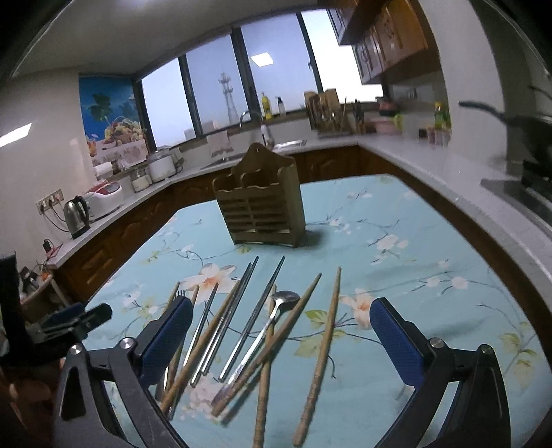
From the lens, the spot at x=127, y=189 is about 158 centimeters away.
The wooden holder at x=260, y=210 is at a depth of 37 centimeters.
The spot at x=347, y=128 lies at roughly 152 centimeters from the camera.
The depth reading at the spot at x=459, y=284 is 20 centimeters.
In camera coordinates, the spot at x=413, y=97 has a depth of 110 centimeters.
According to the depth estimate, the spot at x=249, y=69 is 160 centimeters from the camera.
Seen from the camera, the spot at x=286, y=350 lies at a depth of 20 centimeters.
